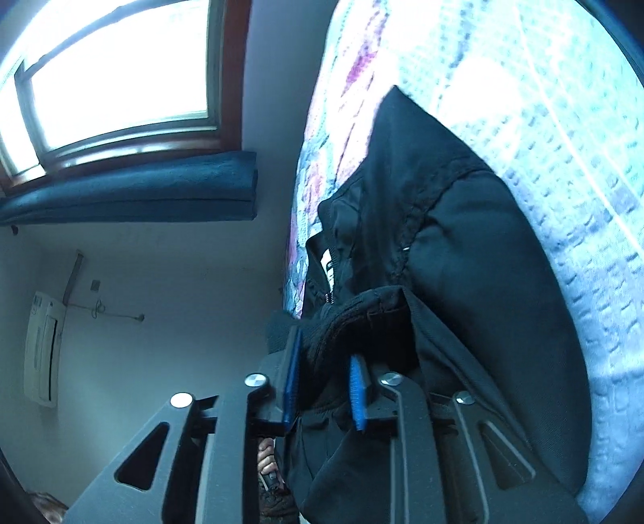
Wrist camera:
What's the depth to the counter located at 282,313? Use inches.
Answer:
not in the image
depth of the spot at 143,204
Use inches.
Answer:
27.0
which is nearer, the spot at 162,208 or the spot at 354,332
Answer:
spot at 354,332
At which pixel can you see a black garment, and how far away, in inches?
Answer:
463,258, 3.5 in
